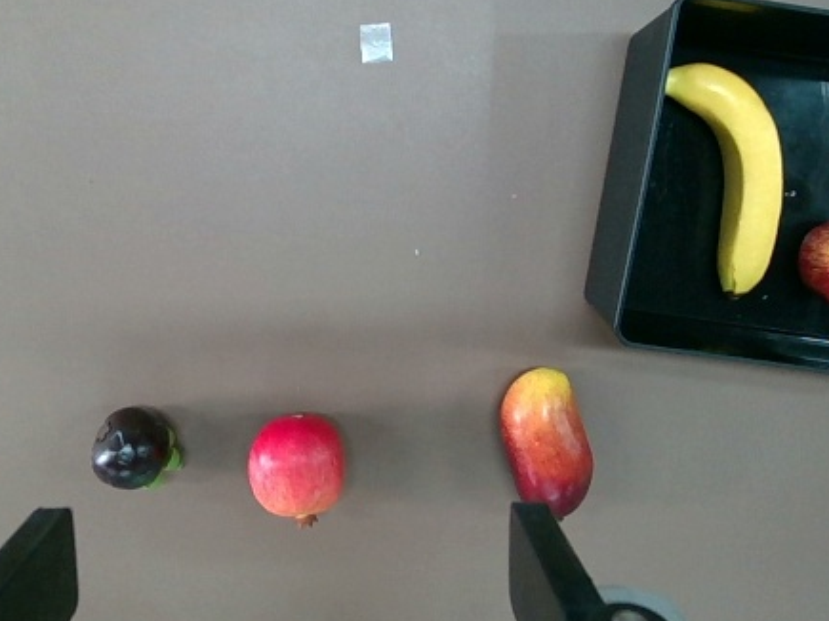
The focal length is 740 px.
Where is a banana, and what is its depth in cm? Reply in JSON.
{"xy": [707, 90], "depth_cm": 55.0}
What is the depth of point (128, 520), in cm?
62.6
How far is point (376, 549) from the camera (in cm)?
62.7
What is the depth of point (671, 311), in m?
0.602
